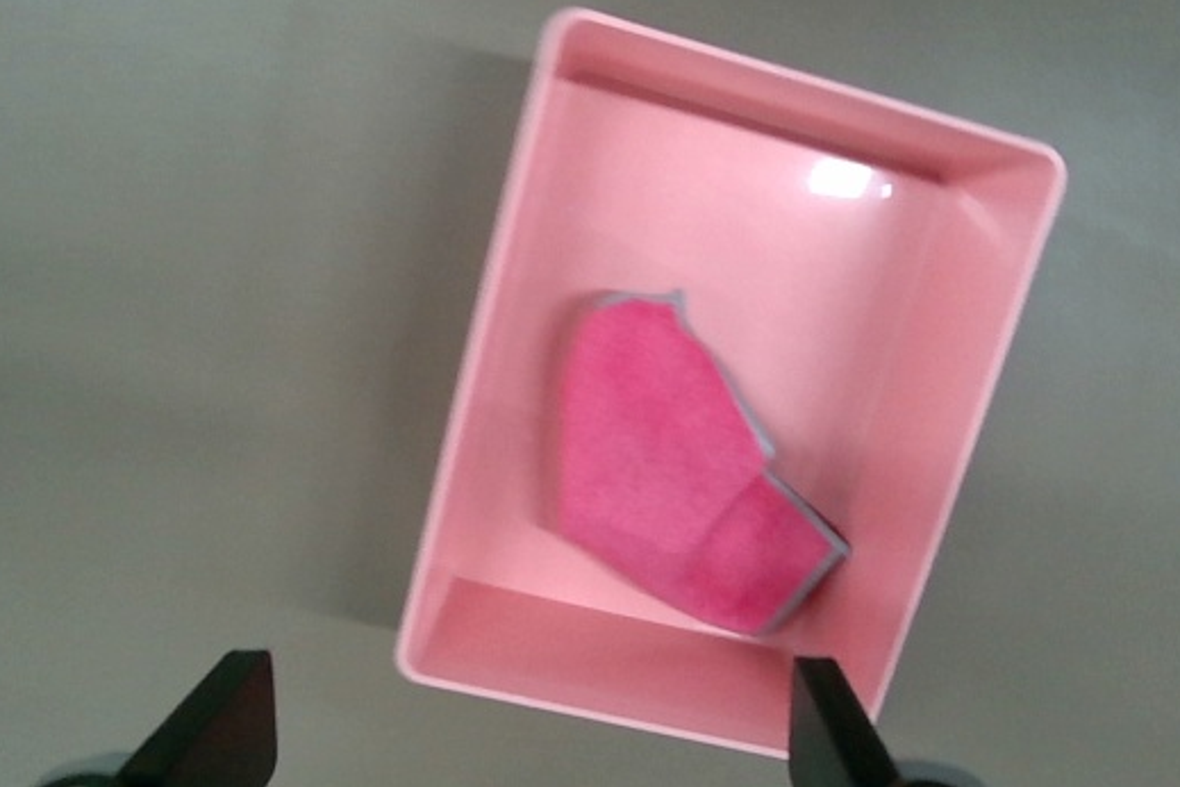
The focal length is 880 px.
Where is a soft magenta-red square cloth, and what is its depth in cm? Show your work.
Location: (671, 494)
Edge pixels: (570, 344), (766, 632)
Size in pixels = √((766 − 570)² + (632 − 344)²) = 348 px
True size ≈ 21.3 cm
Depth = focal length × true size ÷ size in pixels = 880 × 21.3 ÷ 348 = 53.9 cm
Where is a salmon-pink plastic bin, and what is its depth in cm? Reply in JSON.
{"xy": [849, 237], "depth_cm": 49.9}
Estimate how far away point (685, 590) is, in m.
0.524
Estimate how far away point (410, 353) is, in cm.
49.8
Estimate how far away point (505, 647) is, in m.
0.468
